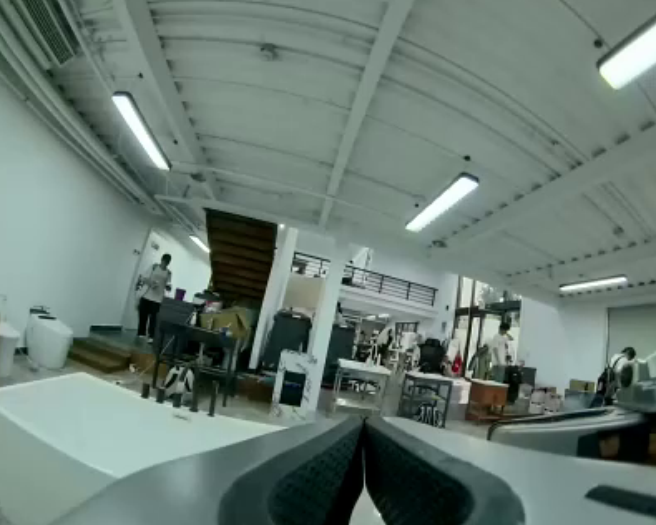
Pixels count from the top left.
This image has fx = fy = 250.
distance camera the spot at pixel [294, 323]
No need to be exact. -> ~149 in
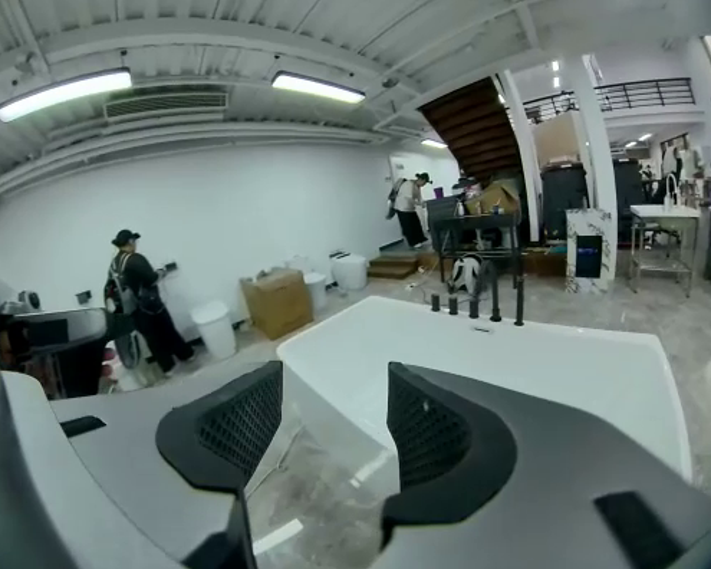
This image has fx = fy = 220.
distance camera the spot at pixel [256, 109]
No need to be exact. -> ~89 in
